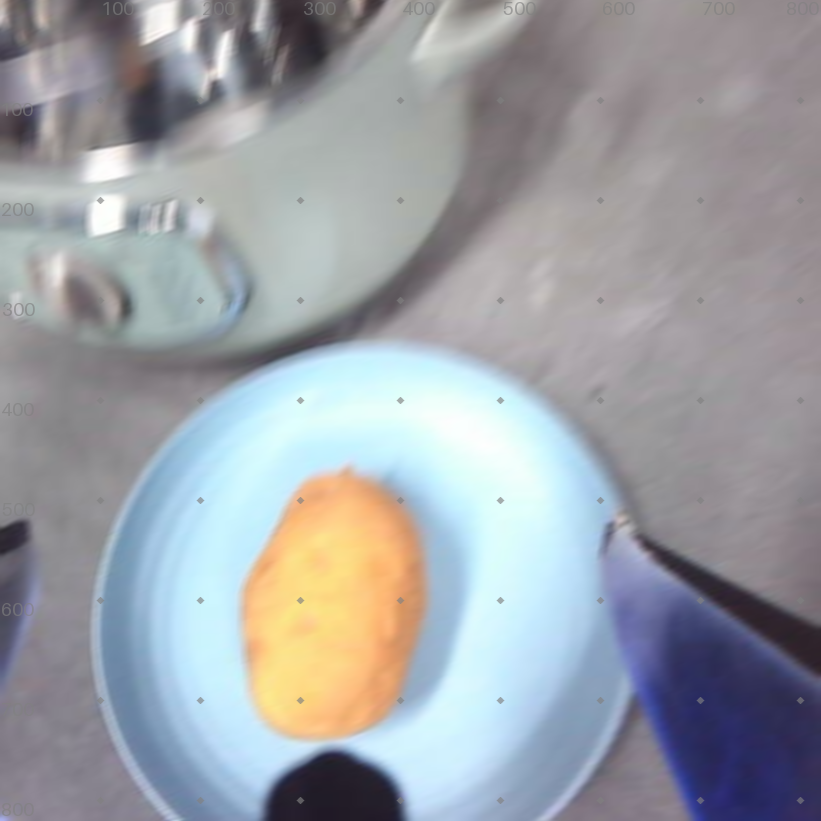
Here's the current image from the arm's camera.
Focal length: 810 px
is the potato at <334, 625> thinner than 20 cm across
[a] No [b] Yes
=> b
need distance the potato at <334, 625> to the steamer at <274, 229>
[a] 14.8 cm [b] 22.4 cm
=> a
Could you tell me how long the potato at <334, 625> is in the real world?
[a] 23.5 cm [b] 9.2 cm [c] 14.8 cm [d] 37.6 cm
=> b
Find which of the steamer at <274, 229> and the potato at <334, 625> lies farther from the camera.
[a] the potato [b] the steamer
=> b
